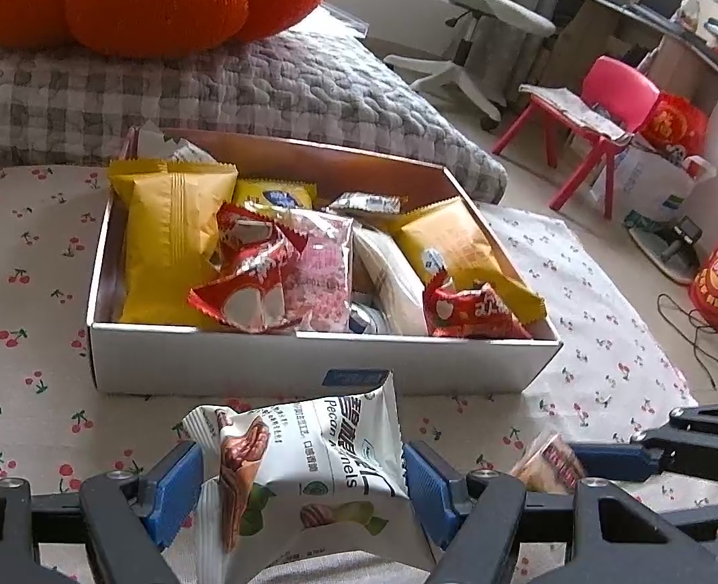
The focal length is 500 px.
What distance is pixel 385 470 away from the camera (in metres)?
0.133

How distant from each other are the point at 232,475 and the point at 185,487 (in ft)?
0.056

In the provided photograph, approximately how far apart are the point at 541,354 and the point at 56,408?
258 millimetres

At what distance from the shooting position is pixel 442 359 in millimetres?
250

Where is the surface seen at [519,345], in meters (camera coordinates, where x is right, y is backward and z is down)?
(0.088, -0.262, 0.028)

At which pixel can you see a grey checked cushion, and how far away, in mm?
[105,94], 332 mm

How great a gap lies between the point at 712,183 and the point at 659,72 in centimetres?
42.6

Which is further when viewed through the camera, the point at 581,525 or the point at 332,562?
the point at 332,562

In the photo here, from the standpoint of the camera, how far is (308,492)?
0.121 m

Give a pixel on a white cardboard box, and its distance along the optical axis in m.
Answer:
(239, 359), 0.213 m

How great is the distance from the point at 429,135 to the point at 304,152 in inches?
5.81

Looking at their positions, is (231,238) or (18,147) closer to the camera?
(231,238)

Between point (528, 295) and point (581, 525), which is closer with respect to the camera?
point (581, 525)

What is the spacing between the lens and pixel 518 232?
0.468 meters

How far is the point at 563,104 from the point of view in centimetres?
142.3

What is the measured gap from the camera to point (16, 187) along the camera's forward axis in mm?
292

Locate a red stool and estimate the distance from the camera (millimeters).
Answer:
[619, 91], 1431 millimeters

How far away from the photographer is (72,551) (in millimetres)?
153

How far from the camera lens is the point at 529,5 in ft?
6.076

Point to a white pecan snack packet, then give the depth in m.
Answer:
(320, 464), 0.126 m

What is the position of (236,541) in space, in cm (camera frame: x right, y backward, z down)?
(-3.1, -11.8, 6.6)
